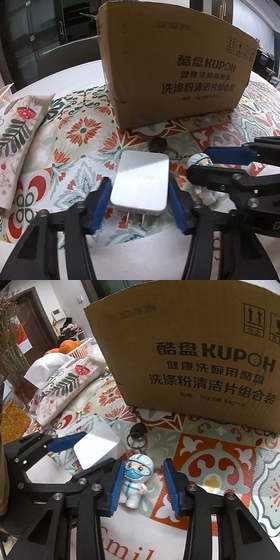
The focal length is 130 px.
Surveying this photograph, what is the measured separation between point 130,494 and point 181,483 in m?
0.051

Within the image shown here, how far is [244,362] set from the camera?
7.2cm

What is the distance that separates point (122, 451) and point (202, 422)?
0.100 meters

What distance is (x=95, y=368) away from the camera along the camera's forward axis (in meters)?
0.285

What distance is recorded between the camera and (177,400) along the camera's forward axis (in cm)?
14.4

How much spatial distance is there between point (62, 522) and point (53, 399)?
245 mm

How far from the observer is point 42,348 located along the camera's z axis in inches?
50.98

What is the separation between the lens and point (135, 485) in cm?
10.7

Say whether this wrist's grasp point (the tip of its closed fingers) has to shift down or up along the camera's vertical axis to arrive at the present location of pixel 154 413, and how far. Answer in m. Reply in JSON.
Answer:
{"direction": "up", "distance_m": 0.054}

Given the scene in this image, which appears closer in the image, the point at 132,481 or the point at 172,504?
the point at 172,504

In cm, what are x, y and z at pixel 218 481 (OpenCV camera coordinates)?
(7.4, 5.7, 10.0)

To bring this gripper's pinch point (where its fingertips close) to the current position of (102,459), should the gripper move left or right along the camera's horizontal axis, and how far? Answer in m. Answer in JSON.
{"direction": "left", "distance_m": 0.044}

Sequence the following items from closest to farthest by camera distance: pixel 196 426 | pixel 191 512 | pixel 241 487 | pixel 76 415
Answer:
pixel 191 512 < pixel 241 487 < pixel 196 426 < pixel 76 415

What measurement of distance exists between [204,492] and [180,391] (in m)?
0.099

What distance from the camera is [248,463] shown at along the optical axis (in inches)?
3.85

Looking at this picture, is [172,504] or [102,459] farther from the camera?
[102,459]

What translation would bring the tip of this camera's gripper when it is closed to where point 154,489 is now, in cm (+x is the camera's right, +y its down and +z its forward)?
(0.9, 2.2, -1.3)

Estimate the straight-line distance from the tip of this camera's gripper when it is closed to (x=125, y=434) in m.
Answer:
0.054

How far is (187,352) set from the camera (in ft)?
0.305

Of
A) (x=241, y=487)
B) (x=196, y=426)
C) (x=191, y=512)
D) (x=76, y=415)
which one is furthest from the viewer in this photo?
(x=76, y=415)

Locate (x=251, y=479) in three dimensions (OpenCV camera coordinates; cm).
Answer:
(11.1, 5.7, 8.6)

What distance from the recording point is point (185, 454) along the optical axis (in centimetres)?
12.9

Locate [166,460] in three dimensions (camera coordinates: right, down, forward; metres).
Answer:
(0.024, 0.036, 0.113)

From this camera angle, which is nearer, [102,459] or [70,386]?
[102,459]

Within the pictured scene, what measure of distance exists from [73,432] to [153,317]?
0.198 meters

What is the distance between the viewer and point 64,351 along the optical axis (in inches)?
13.74
